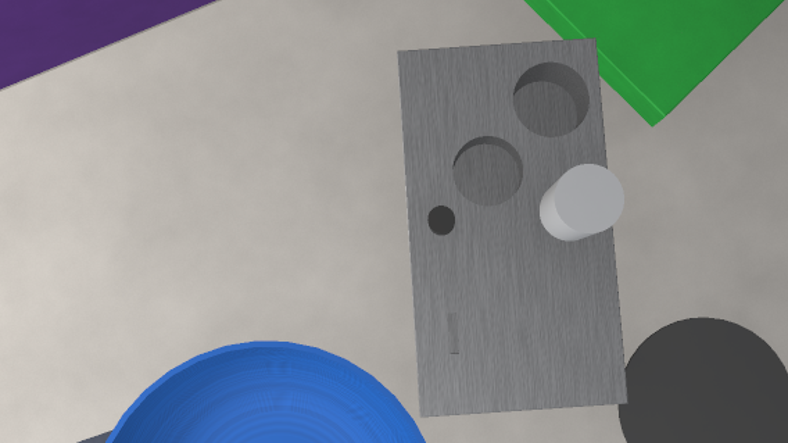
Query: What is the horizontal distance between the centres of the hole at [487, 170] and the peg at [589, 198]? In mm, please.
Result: 44 millimetres
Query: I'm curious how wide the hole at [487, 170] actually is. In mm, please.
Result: 34 millimetres
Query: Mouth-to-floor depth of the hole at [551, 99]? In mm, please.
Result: 40 millimetres
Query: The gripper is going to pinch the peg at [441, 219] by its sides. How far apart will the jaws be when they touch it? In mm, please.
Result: 13 millimetres
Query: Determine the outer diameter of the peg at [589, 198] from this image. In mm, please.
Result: 29 millimetres
